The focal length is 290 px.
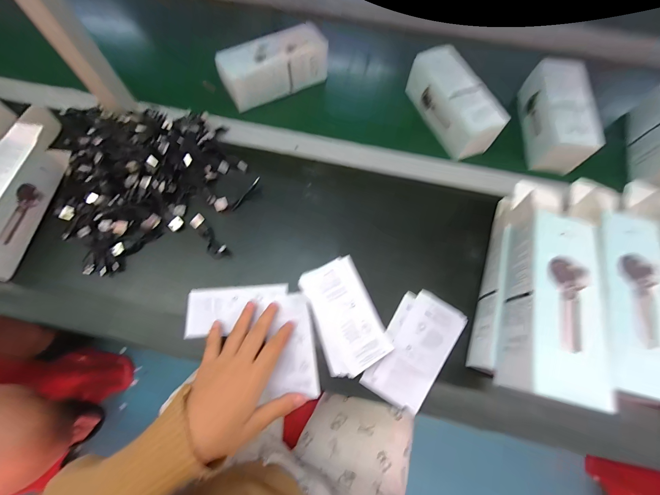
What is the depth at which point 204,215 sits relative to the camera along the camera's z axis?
386 millimetres

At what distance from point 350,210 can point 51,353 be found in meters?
0.99

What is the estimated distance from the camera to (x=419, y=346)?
344mm

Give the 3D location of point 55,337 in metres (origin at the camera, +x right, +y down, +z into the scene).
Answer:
(-0.772, 0.253, 0.812)

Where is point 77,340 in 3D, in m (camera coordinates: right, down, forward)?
(-0.764, 0.282, 0.874)

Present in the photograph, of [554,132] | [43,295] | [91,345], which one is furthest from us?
[91,345]

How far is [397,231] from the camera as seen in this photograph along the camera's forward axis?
421mm

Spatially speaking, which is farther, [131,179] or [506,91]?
[506,91]

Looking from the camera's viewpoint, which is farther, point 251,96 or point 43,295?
point 251,96

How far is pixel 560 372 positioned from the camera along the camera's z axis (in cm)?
22.8

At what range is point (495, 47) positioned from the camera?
572mm

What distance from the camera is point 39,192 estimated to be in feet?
1.22

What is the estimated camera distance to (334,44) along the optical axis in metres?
0.53

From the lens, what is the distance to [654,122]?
1.413ft

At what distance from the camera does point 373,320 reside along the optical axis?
0.33 meters

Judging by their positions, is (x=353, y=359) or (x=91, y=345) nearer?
(x=353, y=359)

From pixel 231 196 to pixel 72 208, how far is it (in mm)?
211

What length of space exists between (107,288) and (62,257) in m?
0.08

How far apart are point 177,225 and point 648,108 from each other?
2.362ft

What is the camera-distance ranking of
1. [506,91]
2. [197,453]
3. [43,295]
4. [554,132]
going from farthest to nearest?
1. [506,91]
2. [554,132]
3. [43,295]
4. [197,453]

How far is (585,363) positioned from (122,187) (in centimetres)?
52.6

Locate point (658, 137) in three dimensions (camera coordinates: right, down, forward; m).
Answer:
(0.467, -0.157, 0.408)

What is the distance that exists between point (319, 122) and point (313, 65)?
0.393 ft
